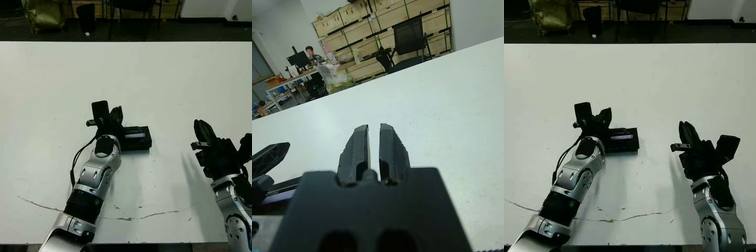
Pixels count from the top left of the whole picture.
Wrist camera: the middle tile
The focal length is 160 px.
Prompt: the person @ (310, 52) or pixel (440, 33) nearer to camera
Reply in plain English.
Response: Looking at the person @ (310, 52) and pixel (440, 33), what sits nearer the lens is pixel (440, 33).

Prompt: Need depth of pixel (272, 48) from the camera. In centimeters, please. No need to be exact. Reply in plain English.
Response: Pixel (272, 48) has a depth from the camera of 407 cm.

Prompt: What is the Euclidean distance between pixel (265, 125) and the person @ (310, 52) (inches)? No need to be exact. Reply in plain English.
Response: The straight-line distance between pixel (265, 125) and the person @ (310, 52) is 135 in.

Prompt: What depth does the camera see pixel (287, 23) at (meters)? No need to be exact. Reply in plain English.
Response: The estimated depth of pixel (287, 23) from the camera is 3.65 m.

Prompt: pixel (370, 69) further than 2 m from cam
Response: Yes

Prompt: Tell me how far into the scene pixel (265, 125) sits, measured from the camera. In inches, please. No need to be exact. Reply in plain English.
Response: Relative to the camera, pixel (265, 125) sits at a depth of 24 in.

